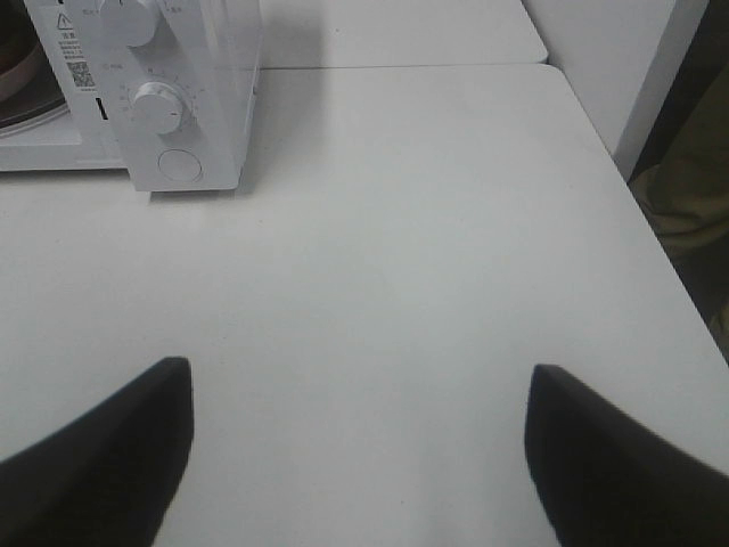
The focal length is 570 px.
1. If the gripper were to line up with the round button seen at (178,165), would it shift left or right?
Left.
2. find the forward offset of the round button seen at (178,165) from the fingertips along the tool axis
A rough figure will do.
About 39cm.
